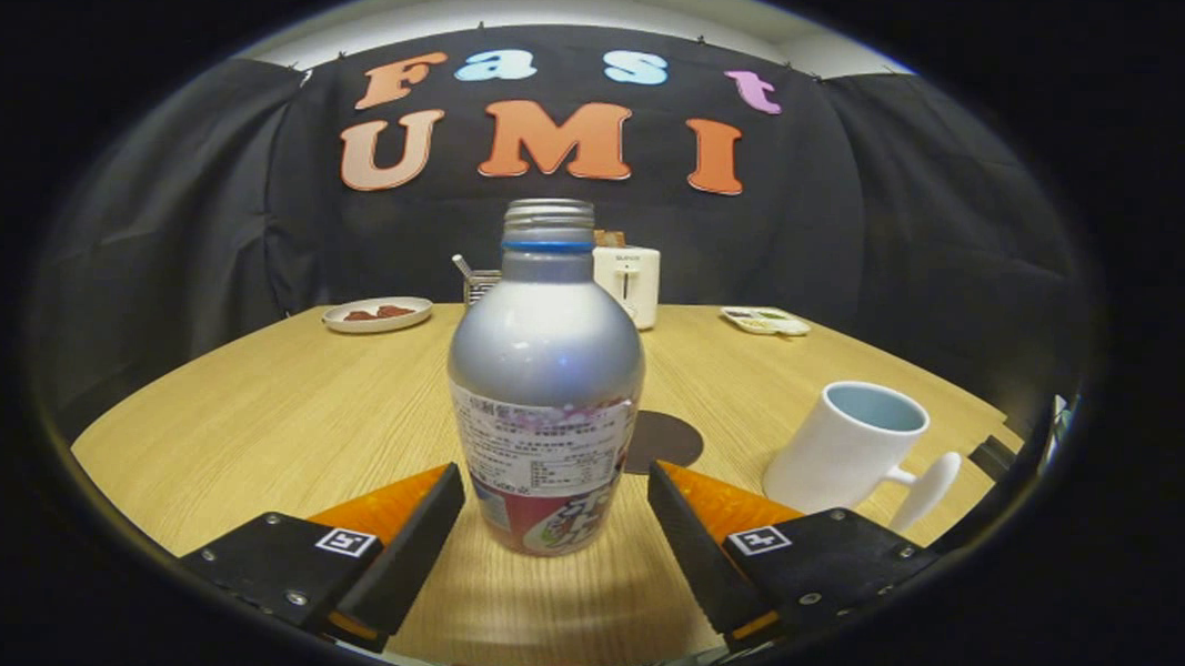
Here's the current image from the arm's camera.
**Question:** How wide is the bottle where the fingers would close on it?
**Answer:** Approximately 2.4 inches

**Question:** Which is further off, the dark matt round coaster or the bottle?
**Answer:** The dark matt round coaster

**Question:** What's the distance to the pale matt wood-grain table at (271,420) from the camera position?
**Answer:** Approximately 10.5 inches

